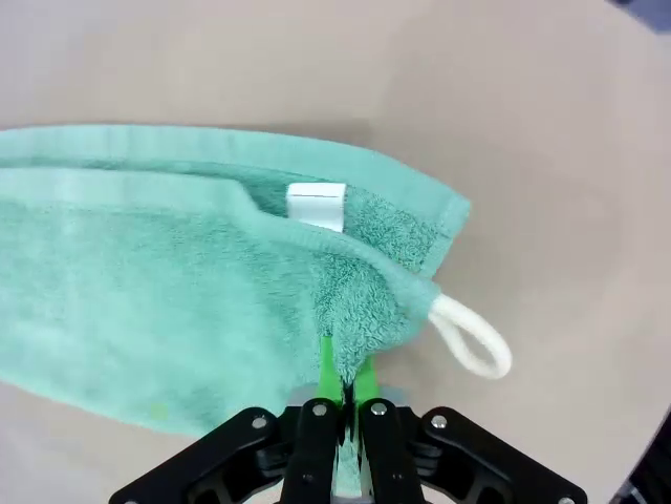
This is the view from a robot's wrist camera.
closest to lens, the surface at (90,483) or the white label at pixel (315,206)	the white label at pixel (315,206)
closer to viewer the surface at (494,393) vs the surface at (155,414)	the surface at (155,414)
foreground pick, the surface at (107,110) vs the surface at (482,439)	the surface at (482,439)
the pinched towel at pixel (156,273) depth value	6.8 inches
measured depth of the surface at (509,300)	8.5 inches
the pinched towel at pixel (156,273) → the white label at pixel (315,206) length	3.4 inches
